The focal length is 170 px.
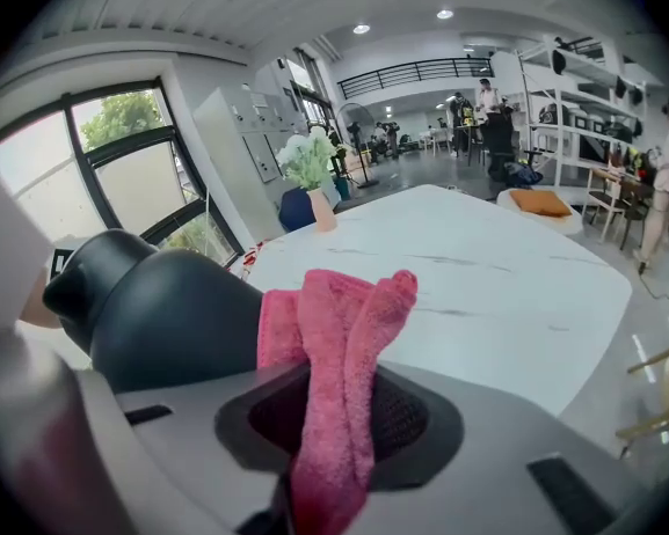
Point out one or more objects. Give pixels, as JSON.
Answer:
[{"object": "cloth", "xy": [334, 361]}]

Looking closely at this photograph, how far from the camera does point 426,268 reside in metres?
0.276

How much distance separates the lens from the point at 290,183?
1667mm

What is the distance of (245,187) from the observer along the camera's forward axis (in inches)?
54.17

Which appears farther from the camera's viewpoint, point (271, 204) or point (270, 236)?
point (270, 236)

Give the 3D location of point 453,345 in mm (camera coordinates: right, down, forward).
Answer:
(134, 88, 162)

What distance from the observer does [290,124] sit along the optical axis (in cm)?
166.0

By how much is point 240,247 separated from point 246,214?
46.3 centimetres

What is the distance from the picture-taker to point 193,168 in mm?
1333

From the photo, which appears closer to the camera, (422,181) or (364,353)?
(364,353)

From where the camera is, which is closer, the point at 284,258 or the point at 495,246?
the point at 495,246

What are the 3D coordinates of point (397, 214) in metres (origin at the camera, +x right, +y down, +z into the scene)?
(0.180, -0.154, 0.477)

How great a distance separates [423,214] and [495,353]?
38.5cm

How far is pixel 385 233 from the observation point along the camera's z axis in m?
0.414

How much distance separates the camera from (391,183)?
2.837m

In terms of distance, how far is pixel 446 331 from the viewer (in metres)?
0.179

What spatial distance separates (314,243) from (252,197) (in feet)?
4.202

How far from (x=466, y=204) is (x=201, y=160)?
2038 millimetres
